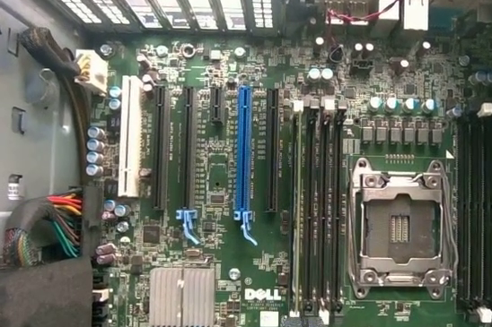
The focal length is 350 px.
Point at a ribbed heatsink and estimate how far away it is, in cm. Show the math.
Location: (183, 295)
Opposite edges: (150, 297), (214, 297)
Span in pixels = 214 - 150 = 64 px
Physical span ≈ 4.4 cm
Depth = focal length × physical span / span in pixels = 350 × 4.4 / 64 = 24.1 cm
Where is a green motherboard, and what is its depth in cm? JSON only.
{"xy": [225, 153], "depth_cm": 26.3}
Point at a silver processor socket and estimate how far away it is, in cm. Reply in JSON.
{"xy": [400, 231], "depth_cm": 26.3}
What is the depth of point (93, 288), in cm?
25.3
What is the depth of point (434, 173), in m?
0.265
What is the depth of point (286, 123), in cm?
26.5
